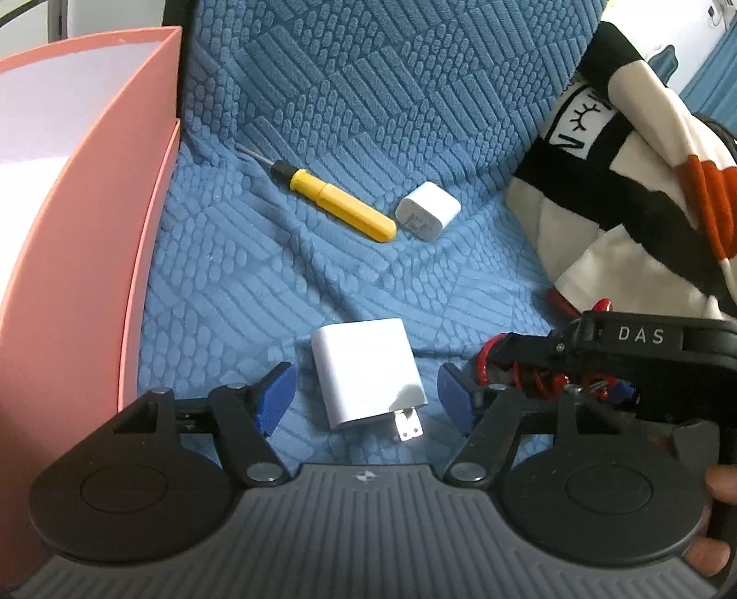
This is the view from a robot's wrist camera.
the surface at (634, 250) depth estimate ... 247 mm.
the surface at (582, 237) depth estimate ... 311 mm.
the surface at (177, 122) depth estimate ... 240 mm.
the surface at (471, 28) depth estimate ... 232 mm.
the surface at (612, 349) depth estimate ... 114 mm.
